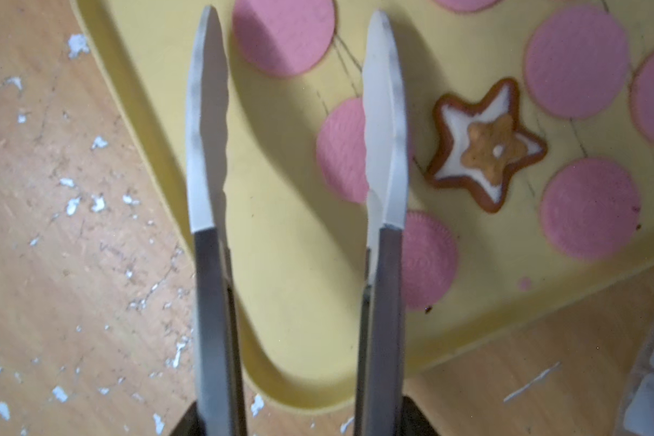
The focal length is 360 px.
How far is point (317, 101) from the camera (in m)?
0.159
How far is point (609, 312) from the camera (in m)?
0.171
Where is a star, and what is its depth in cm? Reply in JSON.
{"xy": [489, 147], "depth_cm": 14.5}
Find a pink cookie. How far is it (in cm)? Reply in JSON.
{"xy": [284, 14], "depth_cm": 15.5}
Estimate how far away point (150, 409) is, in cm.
17.6
